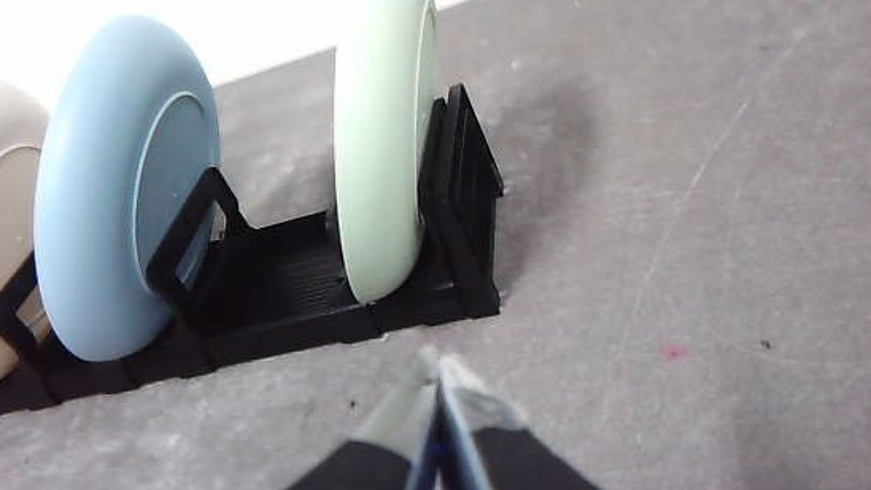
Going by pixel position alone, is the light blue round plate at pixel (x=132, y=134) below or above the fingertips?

above

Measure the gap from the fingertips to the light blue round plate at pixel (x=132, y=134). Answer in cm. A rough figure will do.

28 cm

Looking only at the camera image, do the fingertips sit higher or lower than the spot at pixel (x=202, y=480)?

higher

